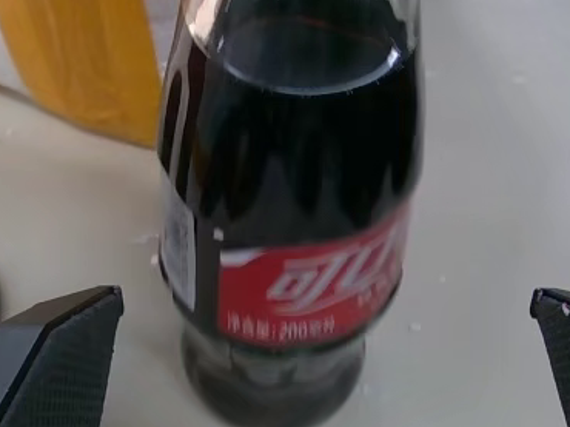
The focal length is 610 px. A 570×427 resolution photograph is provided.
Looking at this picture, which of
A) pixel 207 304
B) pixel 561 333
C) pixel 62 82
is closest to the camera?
pixel 561 333

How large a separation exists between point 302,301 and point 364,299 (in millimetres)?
15

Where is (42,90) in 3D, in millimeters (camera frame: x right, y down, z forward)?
(-92, -47, 231)

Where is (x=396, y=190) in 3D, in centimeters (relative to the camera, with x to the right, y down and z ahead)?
(2.1, -0.4, 11.4)

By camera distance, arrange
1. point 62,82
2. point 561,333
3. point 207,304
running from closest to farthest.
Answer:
point 561,333, point 207,304, point 62,82

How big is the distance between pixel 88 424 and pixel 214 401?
0.10 meters

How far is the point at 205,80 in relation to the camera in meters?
0.10

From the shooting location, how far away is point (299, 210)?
0.353 feet

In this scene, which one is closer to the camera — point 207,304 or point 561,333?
point 561,333

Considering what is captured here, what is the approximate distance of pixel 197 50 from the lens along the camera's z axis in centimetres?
10.3

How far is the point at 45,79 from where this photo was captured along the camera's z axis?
224 millimetres

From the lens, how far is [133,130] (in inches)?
9.24

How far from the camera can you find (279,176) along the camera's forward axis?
0.342 feet

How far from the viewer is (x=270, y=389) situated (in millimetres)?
167

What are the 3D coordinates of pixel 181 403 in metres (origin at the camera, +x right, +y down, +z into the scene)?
(-0.033, 0.060, 0.186)

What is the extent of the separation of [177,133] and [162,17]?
0.09 metres

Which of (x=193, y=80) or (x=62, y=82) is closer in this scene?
(x=193, y=80)

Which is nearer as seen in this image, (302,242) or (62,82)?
(302,242)

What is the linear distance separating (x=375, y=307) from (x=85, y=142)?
0.16 m

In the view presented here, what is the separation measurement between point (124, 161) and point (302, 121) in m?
0.16

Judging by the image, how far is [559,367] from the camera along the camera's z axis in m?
0.09

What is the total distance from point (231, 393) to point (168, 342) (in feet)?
0.11

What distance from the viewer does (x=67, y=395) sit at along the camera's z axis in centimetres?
7.6
